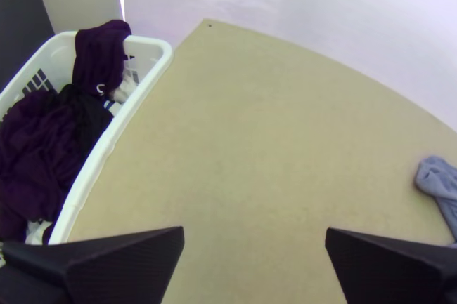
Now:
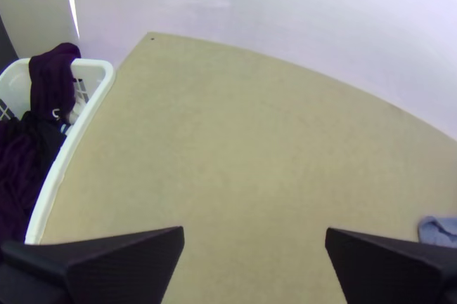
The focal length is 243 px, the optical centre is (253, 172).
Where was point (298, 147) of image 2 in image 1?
[350, 144]
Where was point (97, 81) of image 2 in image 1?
[152, 59]
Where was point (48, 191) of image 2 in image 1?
[95, 160]
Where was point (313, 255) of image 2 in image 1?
hidden
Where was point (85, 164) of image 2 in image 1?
[138, 138]
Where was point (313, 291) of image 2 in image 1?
hidden
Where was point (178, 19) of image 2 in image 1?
[232, 10]
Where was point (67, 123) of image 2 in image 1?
[111, 100]
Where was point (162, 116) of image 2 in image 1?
[221, 99]
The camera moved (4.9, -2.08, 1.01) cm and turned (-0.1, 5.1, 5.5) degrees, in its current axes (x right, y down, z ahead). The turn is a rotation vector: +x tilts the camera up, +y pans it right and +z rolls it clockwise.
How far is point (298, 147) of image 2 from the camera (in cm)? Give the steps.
In image 1: (350, 144)
Lens distortion: too large to triangulate
Depth ~ 38.0 cm
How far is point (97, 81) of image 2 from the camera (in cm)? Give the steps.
In image 1: (152, 59)
Lens distortion: too large to triangulate
Depth ~ 38.5 cm
